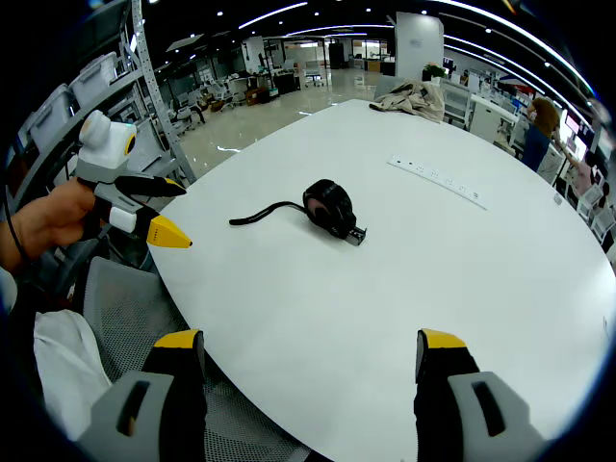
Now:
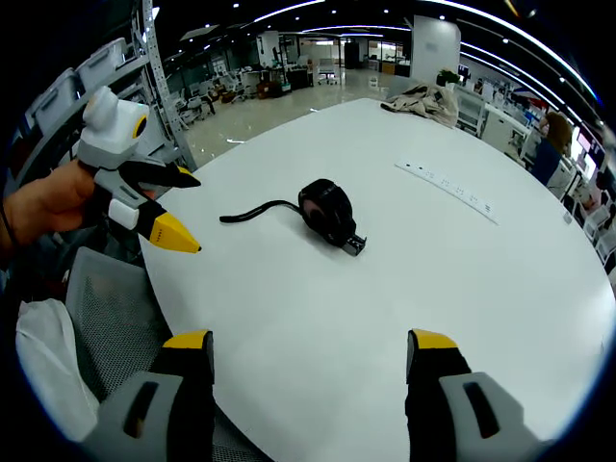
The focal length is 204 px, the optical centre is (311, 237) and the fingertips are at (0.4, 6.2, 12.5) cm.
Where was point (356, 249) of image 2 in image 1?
[358, 239]
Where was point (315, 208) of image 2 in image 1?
[319, 206]
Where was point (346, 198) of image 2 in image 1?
[346, 195]
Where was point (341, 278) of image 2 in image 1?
[344, 271]
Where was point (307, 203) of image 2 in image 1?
[311, 202]
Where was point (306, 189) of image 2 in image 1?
[310, 189]
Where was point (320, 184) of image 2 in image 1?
[322, 184]
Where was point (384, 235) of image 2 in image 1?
[382, 227]
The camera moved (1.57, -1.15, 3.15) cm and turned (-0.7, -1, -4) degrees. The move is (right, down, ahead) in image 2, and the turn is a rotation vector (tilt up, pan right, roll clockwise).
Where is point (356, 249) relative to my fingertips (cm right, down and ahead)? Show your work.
In image 1: (358, 239)
Lens distortion: small
Corrected for the turn = (358, 239) rotated by (0.7, 1, 4) degrees = (362, 240)
Shift in y = 240 - 249 = -9 px, too small to triangulate
Depth by eye: about 29.3 cm
Right of the camera = (x - centre x) * depth / focal length = (356 - 311) * 29.3 / 204 = 6.5 cm
Down from the camera = (y - centre y) * depth / focal length = (249 - 237) * 29.3 / 204 = 1.7 cm
From the fingertips = (right, down, depth) - fingertips = (6.5, 1.7, 29.3) - (0.4, 6.2, 12.5) = (6.1, -4.5, 16.8) cm
Between the fingers? no
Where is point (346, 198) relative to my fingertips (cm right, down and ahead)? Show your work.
In image 1: (346, 195)
Lens distortion: small
Corrected for the turn = (346, 195) rotated by (0.7, 1, 4) degrees = (353, 195)
Shift in x = 353 - 346 = 7 px, too small to triangulate
Depth by eye: about 27.6 cm
Right of the camera: about 4.9 cm
Down from the camera: about -5.4 cm
From the fingertips = (right, down, depth) - fingertips = (4.9, -5.4, 27.6) - (0.4, 6.2, 12.5) = (4.5, -11.6, 15.1) cm
Between the fingers? no
